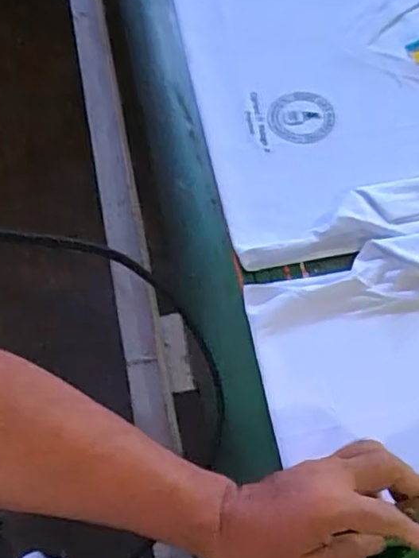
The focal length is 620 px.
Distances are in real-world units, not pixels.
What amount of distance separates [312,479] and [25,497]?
0.626 ft

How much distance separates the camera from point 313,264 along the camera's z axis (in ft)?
2.038

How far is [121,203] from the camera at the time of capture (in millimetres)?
699

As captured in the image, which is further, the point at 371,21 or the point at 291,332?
the point at 371,21

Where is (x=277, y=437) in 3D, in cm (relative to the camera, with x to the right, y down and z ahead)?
(6.0, 14.2, 53.7)

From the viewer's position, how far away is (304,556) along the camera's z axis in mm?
393

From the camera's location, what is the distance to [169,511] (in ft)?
1.352

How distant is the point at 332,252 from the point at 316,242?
0.064ft

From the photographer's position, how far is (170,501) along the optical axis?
412 mm

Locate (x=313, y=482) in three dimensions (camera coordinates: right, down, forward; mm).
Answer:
(72, 141, 412)

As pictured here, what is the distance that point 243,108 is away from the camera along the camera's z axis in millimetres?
739

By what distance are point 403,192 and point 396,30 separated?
0.807 ft

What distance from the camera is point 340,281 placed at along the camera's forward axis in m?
0.596

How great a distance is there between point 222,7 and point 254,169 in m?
0.246

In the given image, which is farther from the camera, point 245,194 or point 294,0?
point 294,0

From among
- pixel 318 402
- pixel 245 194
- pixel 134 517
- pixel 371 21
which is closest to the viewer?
pixel 134 517

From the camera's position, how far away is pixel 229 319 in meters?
0.600

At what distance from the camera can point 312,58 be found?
2.459 ft

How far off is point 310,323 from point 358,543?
220mm

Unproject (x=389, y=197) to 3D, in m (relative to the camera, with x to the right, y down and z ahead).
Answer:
(0.188, -0.083, 0.641)

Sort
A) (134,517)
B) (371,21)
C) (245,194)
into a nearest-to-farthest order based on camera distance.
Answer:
(134,517)
(245,194)
(371,21)

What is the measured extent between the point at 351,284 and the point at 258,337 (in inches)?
4.16
